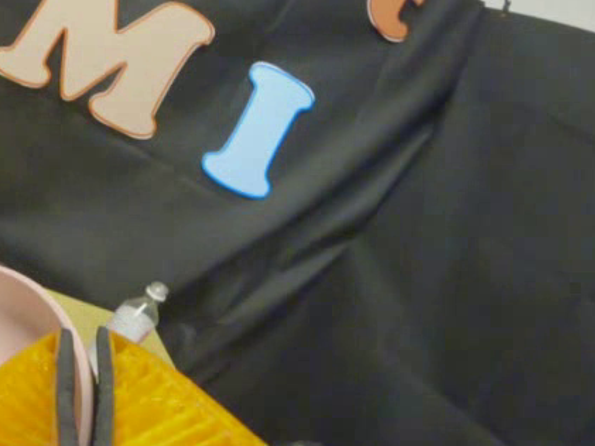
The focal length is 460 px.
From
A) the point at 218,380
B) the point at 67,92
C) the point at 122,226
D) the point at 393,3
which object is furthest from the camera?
the point at 218,380

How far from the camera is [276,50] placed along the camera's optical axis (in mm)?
907

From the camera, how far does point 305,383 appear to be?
3.623ft

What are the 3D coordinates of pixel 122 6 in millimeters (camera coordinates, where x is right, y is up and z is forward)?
(-284, 442, 693)

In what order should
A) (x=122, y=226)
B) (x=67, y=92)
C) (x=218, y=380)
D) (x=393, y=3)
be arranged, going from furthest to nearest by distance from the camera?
(x=218, y=380), (x=393, y=3), (x=122, y=226), (x=67, y=92)

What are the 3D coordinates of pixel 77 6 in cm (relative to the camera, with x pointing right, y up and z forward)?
(-35.3, 43.1, 64.6)

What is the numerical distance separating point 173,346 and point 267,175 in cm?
49.6

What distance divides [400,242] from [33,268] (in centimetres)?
84.1

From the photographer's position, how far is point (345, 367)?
1.076 meters

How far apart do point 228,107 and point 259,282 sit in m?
0.479

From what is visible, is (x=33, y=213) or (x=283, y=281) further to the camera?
(x=283, y=281)

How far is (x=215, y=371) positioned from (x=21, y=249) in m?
0.638

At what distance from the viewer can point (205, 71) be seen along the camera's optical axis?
0.834m

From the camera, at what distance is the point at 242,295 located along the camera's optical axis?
109.4 centimetres

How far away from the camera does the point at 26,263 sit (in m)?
0.773

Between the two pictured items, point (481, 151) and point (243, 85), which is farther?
point (481, 151)

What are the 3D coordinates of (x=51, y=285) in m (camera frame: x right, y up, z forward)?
(-0.469, -0.157, 0.816)

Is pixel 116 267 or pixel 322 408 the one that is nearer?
pixel 116 267

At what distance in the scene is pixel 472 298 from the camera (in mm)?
1000

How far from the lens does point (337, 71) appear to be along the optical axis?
100.6cm

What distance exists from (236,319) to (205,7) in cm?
79.1

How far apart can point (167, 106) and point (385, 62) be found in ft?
1.916

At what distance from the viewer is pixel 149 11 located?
723mm
